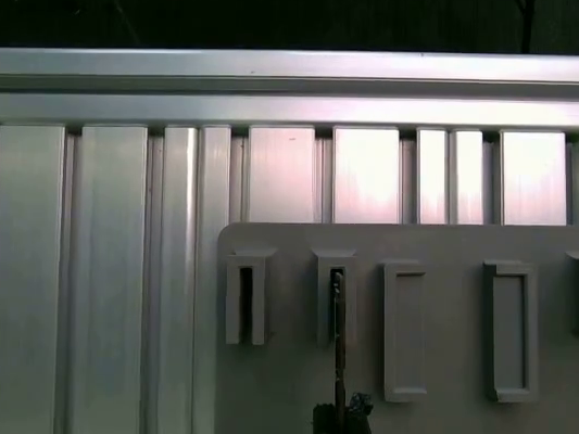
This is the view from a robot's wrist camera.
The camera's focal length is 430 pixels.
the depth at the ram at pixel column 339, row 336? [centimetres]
16.4 centimetres
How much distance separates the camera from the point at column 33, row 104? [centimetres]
20.5 centimetres
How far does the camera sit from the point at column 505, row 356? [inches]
7.0 inches
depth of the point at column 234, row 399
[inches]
7.4 inches
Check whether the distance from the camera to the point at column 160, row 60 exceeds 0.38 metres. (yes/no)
no
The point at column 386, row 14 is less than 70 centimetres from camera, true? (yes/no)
no
